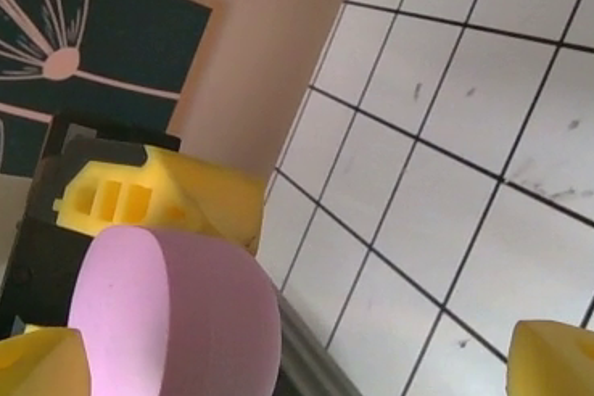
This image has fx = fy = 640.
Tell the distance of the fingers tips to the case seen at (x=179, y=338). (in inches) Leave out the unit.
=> 1
